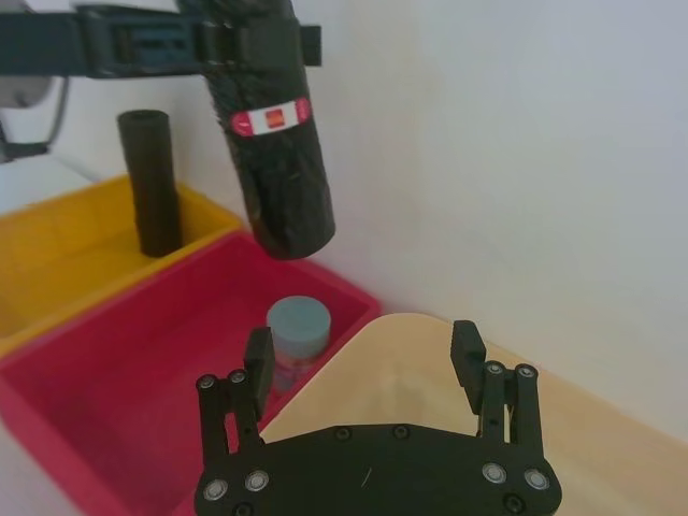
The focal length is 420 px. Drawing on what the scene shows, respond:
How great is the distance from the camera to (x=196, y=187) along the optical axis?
47.5cm

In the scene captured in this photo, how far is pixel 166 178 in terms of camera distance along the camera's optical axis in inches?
16.80

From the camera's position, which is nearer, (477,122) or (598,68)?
(598,68)

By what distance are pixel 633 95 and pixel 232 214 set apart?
0.361 m

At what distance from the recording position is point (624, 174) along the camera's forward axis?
0.236 metres

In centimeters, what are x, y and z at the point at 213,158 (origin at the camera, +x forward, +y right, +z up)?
(43.7, -13.8, 10.3)

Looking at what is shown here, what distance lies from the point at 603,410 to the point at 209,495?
0.981 feet

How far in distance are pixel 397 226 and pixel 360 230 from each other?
38 mm

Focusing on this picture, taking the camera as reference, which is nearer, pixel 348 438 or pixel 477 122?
pixel 348 438

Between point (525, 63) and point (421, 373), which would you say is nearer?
point (525, 63)

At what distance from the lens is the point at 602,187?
0.805 ft

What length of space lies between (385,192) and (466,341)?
0.192 meters

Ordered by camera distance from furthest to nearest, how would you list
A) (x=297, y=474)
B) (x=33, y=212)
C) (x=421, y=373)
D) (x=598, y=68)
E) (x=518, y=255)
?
(x=33, y=212), (x=421, y=373), (x=518, y=255), (x=598, y=68), (x=297, y=474)

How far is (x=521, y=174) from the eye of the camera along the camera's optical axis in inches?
10.59

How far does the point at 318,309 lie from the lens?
33.4cm

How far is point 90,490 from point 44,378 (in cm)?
12.1

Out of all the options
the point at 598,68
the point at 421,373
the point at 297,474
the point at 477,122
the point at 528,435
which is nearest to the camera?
the point at 297,474

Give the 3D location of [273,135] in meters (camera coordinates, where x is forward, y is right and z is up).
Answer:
(0.183, -0.032, 0.053)

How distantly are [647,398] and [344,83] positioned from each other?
1.011 feet

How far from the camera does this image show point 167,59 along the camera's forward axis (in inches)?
6.17

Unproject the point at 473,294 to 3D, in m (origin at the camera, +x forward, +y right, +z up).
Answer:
(0.333, 0.100, -0.028)

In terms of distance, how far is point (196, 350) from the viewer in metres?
0.387

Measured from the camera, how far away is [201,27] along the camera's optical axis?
0.152m
